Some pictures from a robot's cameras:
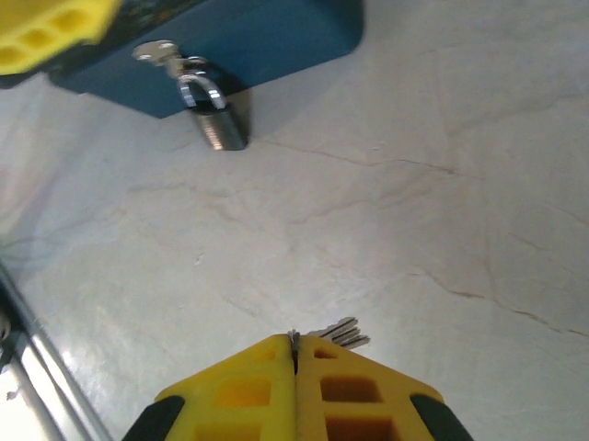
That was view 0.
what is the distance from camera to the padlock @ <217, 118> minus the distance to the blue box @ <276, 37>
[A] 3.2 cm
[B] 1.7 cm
A
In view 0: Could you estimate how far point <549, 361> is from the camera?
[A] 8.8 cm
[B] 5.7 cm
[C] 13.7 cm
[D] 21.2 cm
C
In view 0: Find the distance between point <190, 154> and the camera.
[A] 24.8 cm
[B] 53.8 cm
A
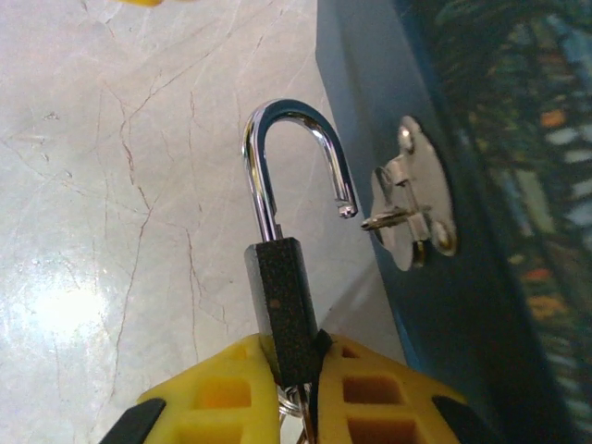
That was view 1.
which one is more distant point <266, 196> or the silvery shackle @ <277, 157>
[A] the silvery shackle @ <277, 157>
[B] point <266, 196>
A
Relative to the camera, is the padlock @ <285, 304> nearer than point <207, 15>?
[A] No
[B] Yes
B
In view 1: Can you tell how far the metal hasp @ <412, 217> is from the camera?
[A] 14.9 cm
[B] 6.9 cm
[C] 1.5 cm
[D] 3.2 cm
B
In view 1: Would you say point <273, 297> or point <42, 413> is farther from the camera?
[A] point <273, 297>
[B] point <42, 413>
B
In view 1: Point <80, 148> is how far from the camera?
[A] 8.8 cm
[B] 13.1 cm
B
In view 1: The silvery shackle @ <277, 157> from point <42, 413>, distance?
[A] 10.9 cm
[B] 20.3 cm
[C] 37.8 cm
A
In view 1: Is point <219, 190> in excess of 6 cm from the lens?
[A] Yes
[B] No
A
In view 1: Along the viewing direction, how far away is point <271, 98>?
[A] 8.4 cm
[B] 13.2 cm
B
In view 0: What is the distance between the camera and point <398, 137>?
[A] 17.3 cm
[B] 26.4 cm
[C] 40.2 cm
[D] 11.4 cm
A
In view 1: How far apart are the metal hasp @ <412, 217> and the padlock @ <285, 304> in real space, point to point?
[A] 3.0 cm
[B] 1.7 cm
A
